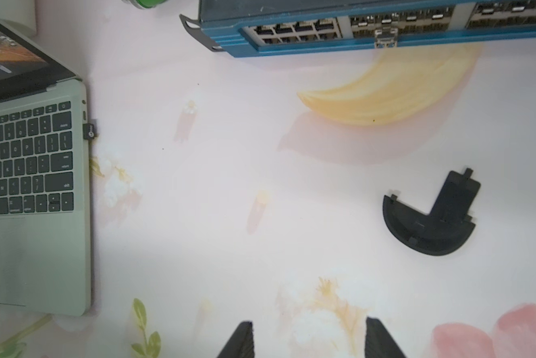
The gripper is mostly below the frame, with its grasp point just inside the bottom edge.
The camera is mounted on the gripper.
offset from gripper axis to the laptop located at [5, 112]	Left: 33 centimetres and up: 2 centimetres
the laptop located at [5, 112] forward offset from the fingertips along the approach axis	23 centimetres
